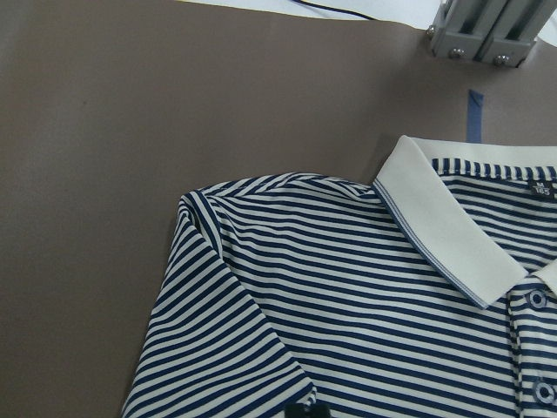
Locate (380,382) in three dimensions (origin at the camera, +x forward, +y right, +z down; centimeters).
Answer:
(21.3, 5.4, 9.0)

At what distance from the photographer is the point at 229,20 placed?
329 millimetres

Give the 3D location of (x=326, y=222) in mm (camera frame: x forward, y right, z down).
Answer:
(252, 30, 7)

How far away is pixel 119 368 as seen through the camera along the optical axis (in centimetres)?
21.9

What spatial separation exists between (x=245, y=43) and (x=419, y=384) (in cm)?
26.6

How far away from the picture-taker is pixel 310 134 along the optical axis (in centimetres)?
28.4

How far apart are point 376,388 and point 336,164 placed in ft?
0.461

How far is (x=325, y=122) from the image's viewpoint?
0.944 ft

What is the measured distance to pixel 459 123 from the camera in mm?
288

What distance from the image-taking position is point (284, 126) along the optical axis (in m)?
0.286

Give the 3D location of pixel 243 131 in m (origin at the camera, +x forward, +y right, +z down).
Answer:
(0.285, -0.025, -0.056)

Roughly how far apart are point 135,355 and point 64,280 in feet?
0.208

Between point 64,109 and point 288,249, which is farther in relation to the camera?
point 64,109

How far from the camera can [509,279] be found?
9.10 inches

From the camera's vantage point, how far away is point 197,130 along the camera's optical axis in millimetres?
285

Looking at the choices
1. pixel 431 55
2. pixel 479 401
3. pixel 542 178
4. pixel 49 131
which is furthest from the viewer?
pixel 431 55

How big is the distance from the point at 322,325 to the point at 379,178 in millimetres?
96

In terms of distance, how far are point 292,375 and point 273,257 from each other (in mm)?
67

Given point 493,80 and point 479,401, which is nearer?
point 479,401

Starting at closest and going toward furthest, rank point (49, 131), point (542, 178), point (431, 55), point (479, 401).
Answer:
1. point (479, 401)
2. point (542, 178)
3. point (49, 131)
4. point (431, 55)

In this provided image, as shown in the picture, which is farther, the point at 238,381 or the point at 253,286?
the point at 253,286

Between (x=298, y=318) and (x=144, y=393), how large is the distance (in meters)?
0.090

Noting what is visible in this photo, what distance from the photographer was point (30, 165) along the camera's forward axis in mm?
273
